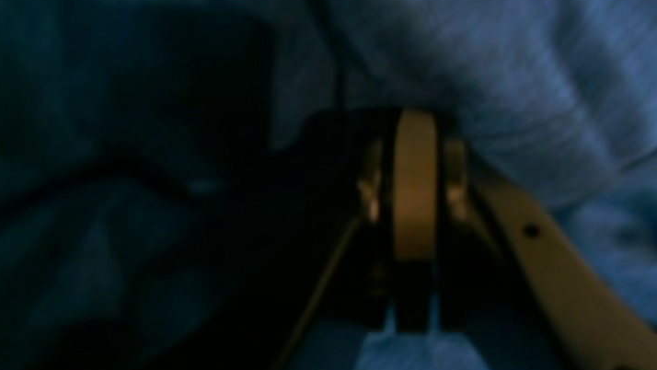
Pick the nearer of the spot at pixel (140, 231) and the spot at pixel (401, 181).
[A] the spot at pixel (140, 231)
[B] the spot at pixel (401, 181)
[B]
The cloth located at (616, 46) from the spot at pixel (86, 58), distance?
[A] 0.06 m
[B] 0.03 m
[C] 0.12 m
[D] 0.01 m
[C]
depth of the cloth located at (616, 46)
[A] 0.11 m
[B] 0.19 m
[A]
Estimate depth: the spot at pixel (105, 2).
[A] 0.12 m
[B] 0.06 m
[A]
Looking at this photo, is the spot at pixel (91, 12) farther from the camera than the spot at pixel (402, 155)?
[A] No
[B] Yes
[B]
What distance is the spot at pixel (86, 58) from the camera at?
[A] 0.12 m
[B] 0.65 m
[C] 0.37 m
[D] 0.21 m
[A]
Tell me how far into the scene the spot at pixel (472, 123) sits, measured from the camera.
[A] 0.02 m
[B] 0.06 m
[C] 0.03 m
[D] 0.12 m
[D]
